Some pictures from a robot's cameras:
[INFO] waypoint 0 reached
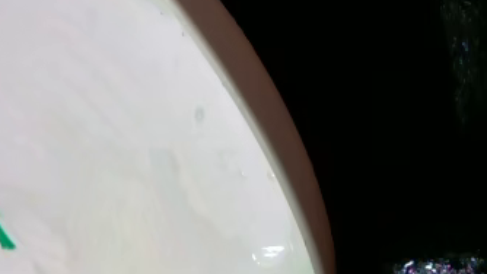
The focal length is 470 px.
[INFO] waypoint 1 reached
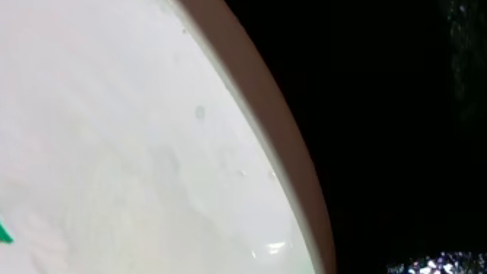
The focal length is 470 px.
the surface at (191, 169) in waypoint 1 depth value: 10 centimeters
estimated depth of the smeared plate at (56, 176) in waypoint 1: 12 centimeters
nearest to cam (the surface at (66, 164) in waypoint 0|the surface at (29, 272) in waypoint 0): the surface at (66, 164) in waypoint 0
